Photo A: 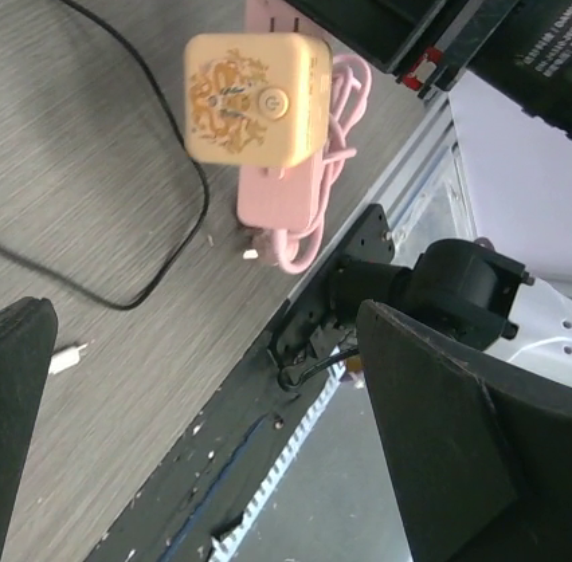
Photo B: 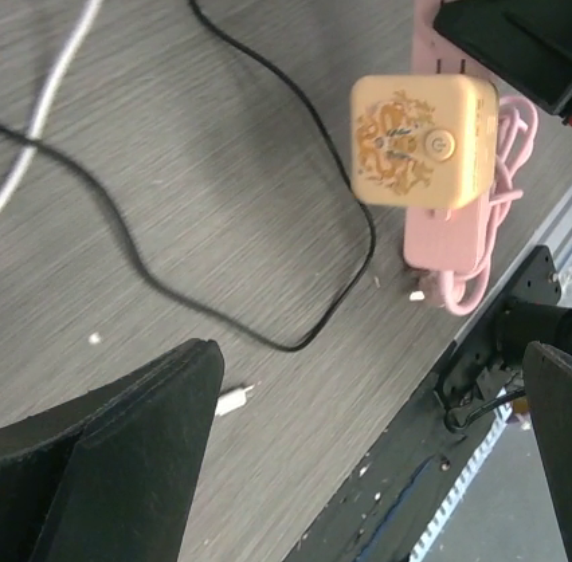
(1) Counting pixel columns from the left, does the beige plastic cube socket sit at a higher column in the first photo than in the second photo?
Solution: no
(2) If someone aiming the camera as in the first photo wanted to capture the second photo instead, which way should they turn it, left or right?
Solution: left
